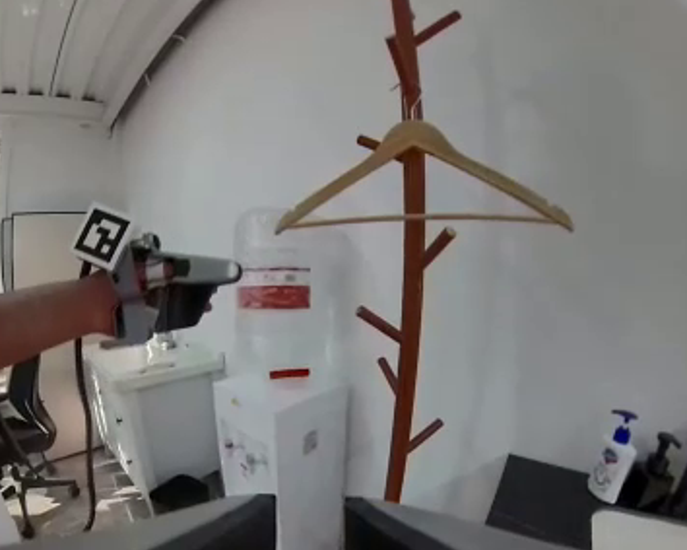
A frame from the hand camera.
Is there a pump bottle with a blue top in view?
Yes, there is.
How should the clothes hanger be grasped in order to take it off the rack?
Grip it firmly near the top centre and lift its hook clear of the peg before pulling it away.
How much deeper does the surface at column 361, row 329 sit in the image than the surface at column 497, row 341?
My estimate is 0.204 metres.
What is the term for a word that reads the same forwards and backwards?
Such a word is called a palindrome.
Q: distance between the surface at column 76, row 311 and the brown coat rack at column 414, row 296?
Roughly 0.453 metres.
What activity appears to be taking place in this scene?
Someone appears to be using hand-held grippers to hang a clothes hanger on a rack or to remove it.
Distance of the brown coat rack at column 414, row 296 from the lens?
It's roughly 0.455 metres from the lens.
